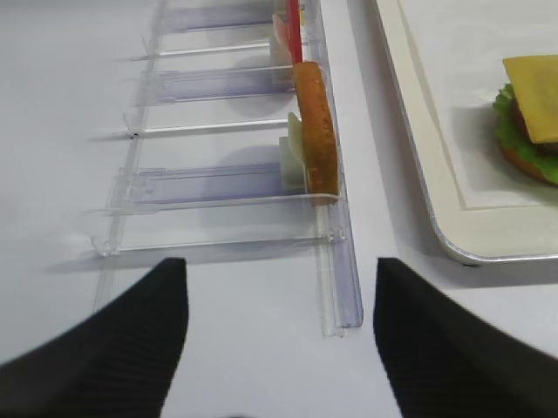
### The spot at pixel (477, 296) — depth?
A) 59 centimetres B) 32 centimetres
B

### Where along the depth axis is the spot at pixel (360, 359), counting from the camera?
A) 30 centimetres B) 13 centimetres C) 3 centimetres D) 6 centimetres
A

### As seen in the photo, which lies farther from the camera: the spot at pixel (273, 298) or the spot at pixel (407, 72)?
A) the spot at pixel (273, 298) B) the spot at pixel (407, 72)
B

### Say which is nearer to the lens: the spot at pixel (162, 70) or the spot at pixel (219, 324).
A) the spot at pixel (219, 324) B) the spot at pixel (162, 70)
A

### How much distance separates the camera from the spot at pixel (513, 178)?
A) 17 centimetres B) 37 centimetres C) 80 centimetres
B

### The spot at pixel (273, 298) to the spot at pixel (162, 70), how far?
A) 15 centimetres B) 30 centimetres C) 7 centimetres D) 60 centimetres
B

